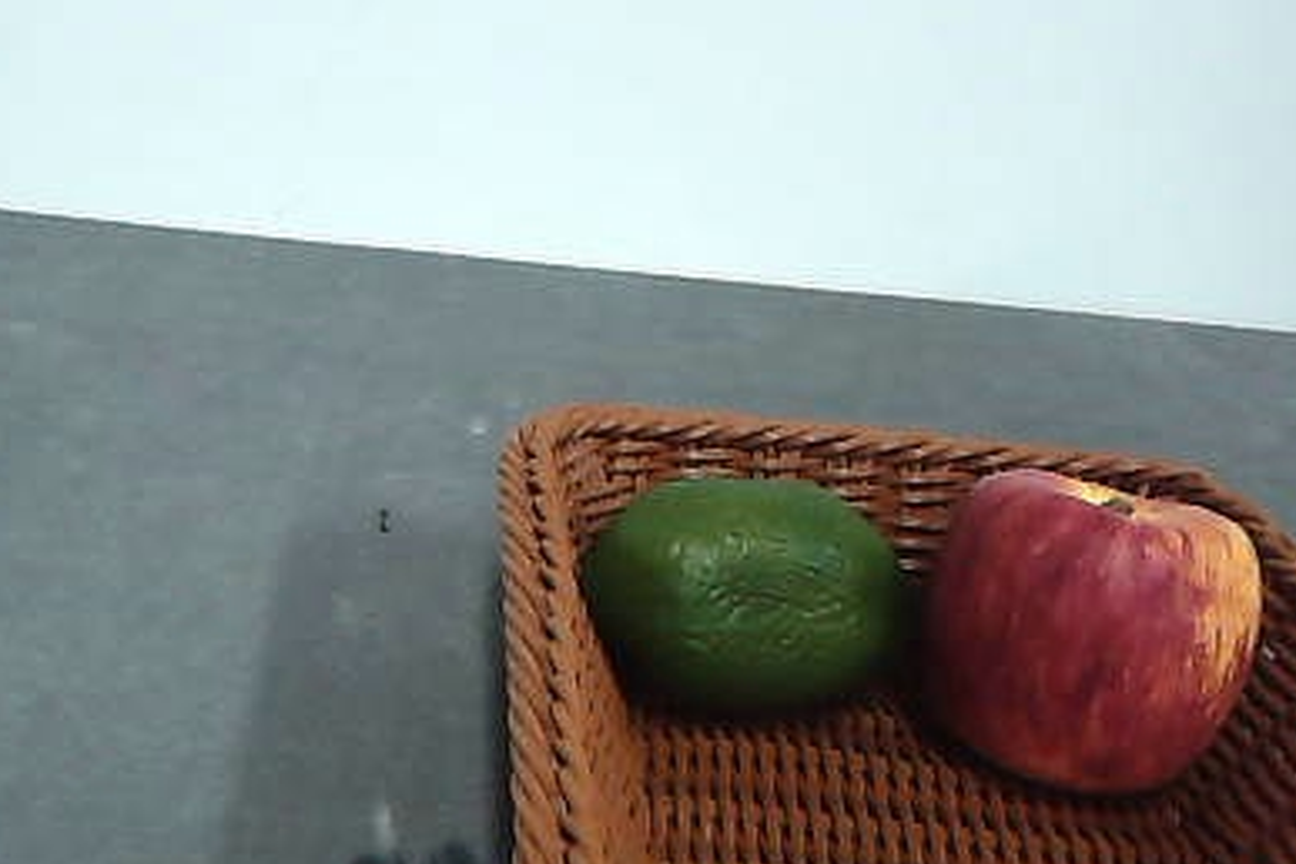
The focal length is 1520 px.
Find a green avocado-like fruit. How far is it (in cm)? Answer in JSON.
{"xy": [738, 591], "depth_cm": 35.0}
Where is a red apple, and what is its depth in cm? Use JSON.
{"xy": [1090, 651], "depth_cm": 33.1}
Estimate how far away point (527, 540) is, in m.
0.34
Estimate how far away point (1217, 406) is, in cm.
64.1
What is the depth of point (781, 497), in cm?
36.9
